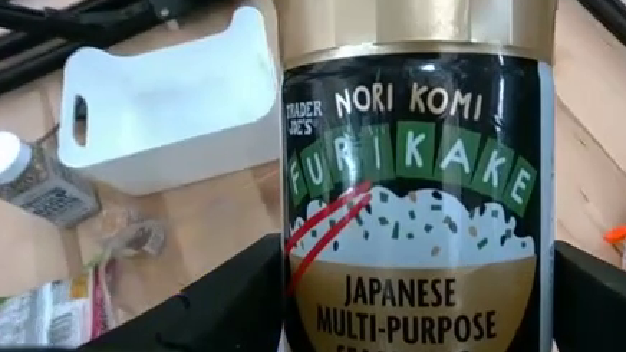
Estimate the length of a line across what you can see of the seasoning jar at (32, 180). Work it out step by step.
True size ≈ 5.0 cm
Opposite edges: (17, 204), (51, 154)
Size in the image = √((51 − 17)² + (204 − 154)²) = 60 px
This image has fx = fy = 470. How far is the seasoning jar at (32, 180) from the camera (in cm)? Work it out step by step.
Distance from the camera = focal length × true size ÷ size in the image = 470 × 5.0 ÷ 60 = 39.2 cm
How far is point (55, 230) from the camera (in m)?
0.461
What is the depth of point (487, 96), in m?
0.077
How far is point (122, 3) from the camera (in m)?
0.580
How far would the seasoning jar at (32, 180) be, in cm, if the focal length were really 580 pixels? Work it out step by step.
Distance from the camera = focal length × true size ÷ size in the image = 580 × 5.0 ÷ 60 = 48.3 cm
